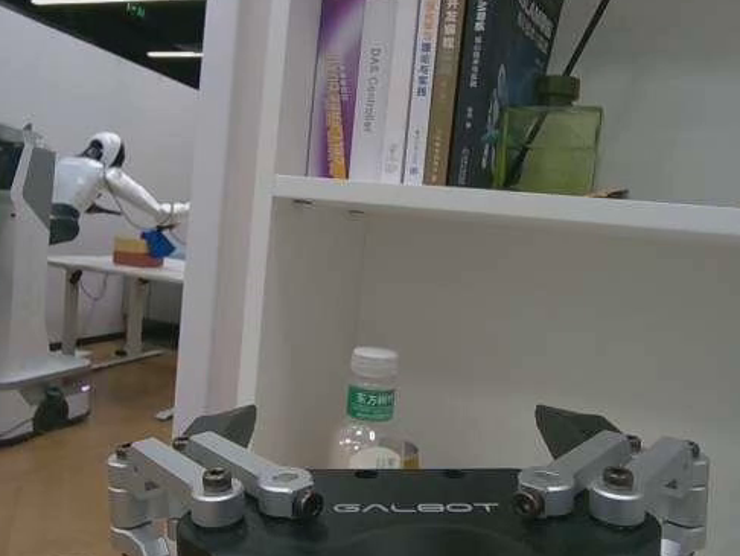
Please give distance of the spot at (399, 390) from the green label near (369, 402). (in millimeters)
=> Close to 225 mm.
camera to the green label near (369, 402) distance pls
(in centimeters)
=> It's roughly 49.5 cm from the lens.
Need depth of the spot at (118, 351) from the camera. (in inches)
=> Depth: 165.5 in.
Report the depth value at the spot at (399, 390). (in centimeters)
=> I'd estimate 71.4 cm.
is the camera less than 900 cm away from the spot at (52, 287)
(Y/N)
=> Y
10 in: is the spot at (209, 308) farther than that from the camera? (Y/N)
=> Y
